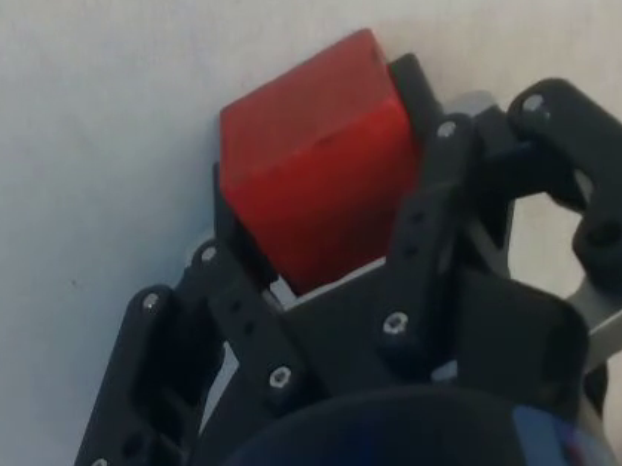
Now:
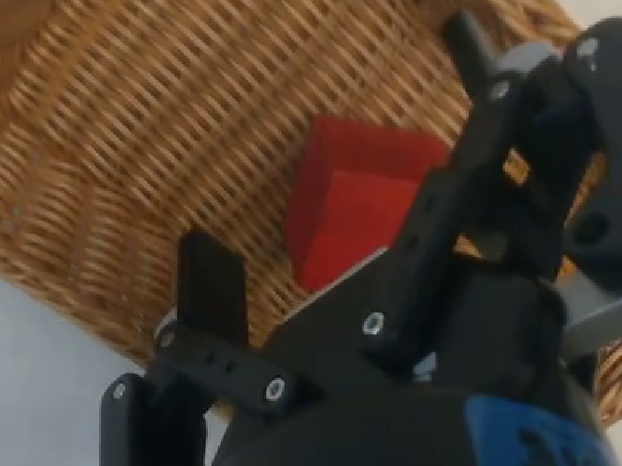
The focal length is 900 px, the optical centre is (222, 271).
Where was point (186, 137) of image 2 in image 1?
out of view
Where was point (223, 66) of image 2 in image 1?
out of view
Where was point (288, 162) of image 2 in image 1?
out of view
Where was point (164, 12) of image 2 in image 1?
out of view
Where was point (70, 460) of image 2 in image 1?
out of view
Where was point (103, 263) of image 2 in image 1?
out of view
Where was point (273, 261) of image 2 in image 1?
out of view
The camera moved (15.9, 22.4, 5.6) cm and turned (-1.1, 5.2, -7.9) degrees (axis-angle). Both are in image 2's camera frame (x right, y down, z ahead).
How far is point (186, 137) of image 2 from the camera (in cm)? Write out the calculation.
Match in image 1: out of view, so can't triangulate
Depth by eye: about 35.0 cm
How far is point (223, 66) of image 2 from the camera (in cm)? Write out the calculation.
Match in image 1: out of view, so can't triangulate
Depth by eye: about 33.5 cm
